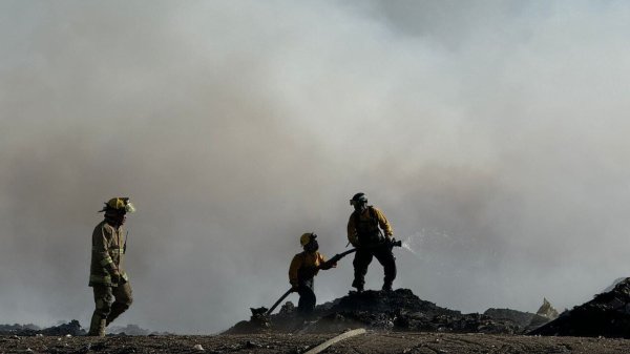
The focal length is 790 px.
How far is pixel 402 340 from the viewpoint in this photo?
11.3m

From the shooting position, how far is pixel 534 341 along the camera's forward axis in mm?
11273

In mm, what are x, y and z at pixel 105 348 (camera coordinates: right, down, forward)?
(-3082, 2518, 11562)

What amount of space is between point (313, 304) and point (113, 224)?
8229mm

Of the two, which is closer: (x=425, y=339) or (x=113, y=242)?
(x=425, y=339)

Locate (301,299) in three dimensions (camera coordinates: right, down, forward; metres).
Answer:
(-0.34, 3.23, 20.64)

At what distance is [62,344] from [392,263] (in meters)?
11.3

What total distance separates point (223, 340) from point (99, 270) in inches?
121

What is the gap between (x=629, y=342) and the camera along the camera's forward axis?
11289mm

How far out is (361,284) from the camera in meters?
22.5

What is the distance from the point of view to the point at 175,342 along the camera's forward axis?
461 inches

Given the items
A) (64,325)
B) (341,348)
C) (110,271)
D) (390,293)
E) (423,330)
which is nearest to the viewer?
(341,348)

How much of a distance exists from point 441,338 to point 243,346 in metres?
2.90

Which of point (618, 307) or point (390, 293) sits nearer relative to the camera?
point (618, 307)

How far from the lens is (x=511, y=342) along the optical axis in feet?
36.6

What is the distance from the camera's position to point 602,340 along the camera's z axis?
11.7m

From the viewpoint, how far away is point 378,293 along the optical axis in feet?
74.6

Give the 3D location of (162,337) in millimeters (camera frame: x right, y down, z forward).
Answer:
(-2411, 2535, 12398)

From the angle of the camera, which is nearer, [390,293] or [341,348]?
[341,348]

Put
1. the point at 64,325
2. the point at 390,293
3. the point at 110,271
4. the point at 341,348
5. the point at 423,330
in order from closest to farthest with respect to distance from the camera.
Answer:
the point at 341,348 → the point at 110,271 → the point at 423,330 → the point at 390,293 → the point at 64,325

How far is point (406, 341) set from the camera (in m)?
11.2

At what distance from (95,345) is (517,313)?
18371 millimetres

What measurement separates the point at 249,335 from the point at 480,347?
4016 millimetres
